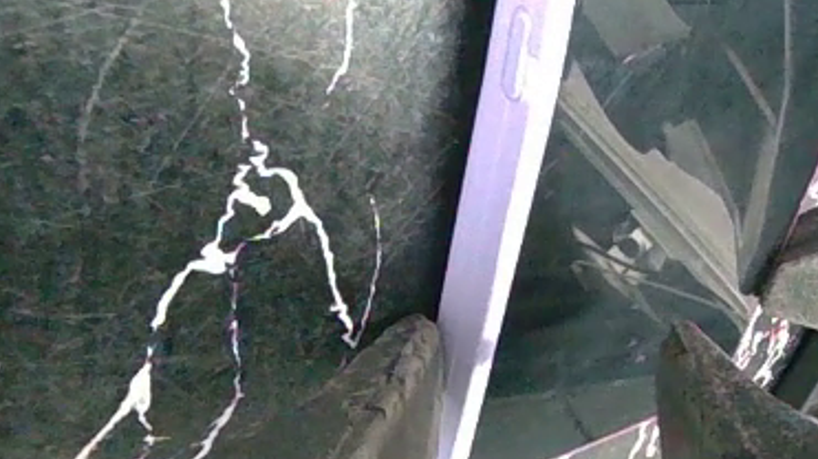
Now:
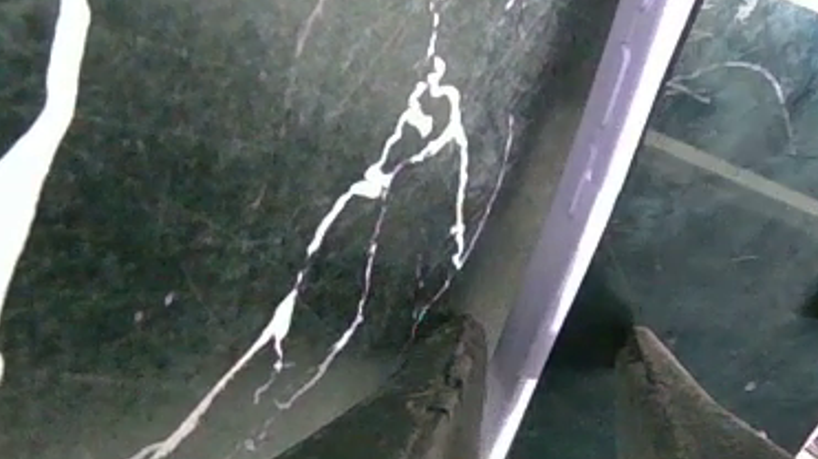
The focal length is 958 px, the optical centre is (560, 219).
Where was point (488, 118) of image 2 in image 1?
[340, 198]
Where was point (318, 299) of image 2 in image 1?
[180, 374]
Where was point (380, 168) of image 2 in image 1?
[218, 247]
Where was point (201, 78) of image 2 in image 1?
out of view
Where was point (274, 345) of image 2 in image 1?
[138, 417]
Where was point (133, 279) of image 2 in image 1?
out of view
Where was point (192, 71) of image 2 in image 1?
out of view
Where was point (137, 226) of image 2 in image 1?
out of view
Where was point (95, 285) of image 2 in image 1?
out of view
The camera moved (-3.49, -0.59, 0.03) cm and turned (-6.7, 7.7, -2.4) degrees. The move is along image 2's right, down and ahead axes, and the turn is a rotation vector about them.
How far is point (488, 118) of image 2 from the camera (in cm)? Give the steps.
Match in image 1: (340, 198)
Lens distortion: small
Without the rotation = (340, 198) rotated by (6.7, -7.7, 2.4) degrees = (200, 69)
Parallax in x = 200 − 488 = -288 px
Pixels from centre = 200 − 560 = -360 px
Depth = (focal length × move right − pixels from centre × move ahead) ÷ parallax = (958 × (-3.49) − (-360) × 0.03) ÷ (-288) = (-3343.42 − (-10.8)) ÷ (-288) = -3332.62 ÷ (-288) = 11.6 cm
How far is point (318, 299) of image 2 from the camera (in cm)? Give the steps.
Match in image 1: (180, 374)
Lens distortion: small
Without the rotation = (180, 374) rotated by (6.7, -7.7, 2.4) degrees = (23, 247)
Parallax in x = 23 − 318 = -295 px
Pixels from centre = 23 − 560 = -537 px
Depth = (focal length × move right − pixels from centre × move ahead) ÷ parallax = (958 × (-3.49) − (-537) × 0.03) ÷ (-295) = (-3343.42 − (-16.11)) ÷ (-295) = -3327.31 ÷ (-295) = 11.3 cm
